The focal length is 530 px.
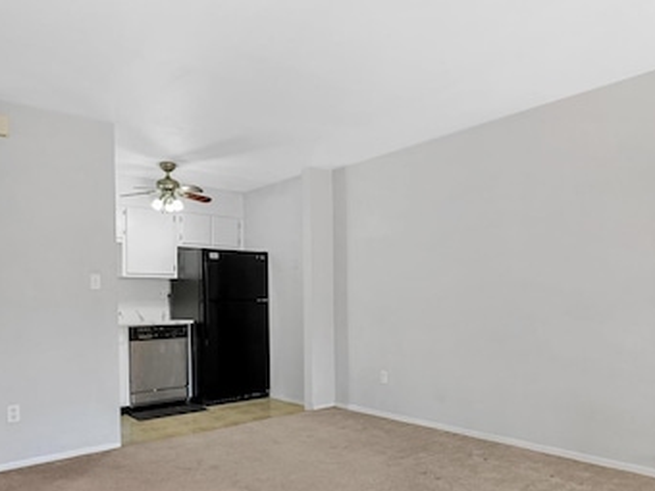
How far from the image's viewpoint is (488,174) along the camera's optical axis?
416cm

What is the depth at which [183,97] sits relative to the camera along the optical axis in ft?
11.9

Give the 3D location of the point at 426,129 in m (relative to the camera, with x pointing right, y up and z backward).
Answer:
(0.80, 0.90, -4.39)

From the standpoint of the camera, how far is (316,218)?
214 inches

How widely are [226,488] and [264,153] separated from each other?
3.00m

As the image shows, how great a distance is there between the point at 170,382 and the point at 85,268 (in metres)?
2.17

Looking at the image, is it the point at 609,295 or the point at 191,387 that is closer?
the point at 609,295

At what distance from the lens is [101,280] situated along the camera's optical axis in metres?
3.90

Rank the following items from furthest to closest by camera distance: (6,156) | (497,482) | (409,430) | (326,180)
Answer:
1. (326,180)
2. (409,430)
3. (6,156)
4. (497,482)

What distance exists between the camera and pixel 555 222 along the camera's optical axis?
3.71m

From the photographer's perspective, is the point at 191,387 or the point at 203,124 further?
the point at 191,387

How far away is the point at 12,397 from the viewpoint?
3420 mm

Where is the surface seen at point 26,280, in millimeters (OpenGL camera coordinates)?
(-2029, -248, -3570)

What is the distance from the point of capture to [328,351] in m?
5.34

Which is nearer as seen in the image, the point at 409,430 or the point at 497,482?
the point at 497,482

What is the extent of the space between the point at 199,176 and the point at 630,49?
4.18 metres

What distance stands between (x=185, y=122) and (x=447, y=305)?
2.51m

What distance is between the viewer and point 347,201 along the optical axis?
5.39m

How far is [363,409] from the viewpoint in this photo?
16.6 ft

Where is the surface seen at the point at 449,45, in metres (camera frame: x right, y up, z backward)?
(0.65, 1.05, -2.97)

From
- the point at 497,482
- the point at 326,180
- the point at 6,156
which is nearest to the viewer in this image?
the point at 497,482

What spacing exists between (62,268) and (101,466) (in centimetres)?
140

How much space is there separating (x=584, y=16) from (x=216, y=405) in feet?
15.4
